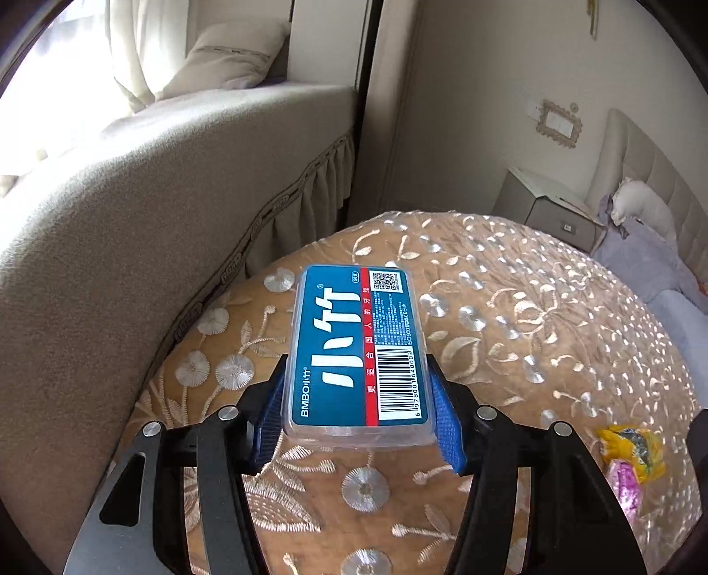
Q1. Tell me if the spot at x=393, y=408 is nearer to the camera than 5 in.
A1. yes

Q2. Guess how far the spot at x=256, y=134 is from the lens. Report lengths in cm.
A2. Maybe 23.7 cm.

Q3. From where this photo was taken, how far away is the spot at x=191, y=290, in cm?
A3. About 18.6 cm from the camera.

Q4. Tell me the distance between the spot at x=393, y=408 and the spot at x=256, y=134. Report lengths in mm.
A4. roughly 282 mm

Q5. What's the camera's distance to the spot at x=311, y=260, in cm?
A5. Approximately 22.6 cm.

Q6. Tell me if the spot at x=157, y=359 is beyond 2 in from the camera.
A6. yes

